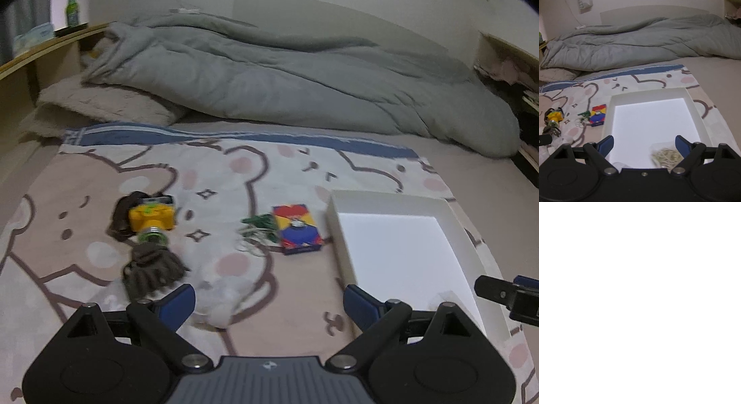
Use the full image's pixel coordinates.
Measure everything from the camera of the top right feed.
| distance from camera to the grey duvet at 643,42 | 69 cm. |
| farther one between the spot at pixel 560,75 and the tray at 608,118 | The spot at pixel 560,75. |
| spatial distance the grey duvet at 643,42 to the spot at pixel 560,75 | 58 cm. |
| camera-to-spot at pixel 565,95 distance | 55 cm. |
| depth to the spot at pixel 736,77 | 50 cm. |
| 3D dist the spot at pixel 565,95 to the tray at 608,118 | 37 cm. |
